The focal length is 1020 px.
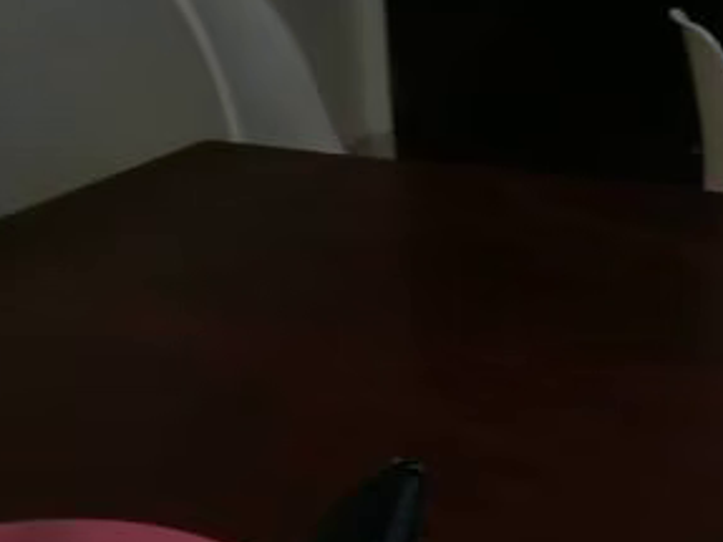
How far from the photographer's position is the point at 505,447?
378mm

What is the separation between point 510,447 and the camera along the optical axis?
0.378m

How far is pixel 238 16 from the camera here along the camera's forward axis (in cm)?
117.4

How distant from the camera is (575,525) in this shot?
32.7 cm

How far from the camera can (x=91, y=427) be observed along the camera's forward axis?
0.418 m

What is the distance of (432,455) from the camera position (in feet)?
1.235

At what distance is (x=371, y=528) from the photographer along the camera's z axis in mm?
89

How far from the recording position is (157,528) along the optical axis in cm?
32.6

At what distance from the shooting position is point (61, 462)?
1.293 feet
